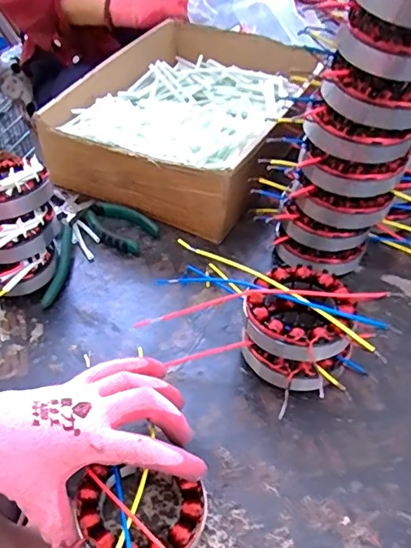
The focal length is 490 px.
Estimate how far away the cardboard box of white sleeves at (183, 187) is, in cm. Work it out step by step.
Edge pixels: (33, 119), (250, 198)
Real size: about 29.8 cm
Apparent size = sqrt((250 - 33)^2 + (198 - 119)^2) = 231 px
Depth = focal length * real size / apparent size = 490 * 29.8 / 231 = 63.2 cm
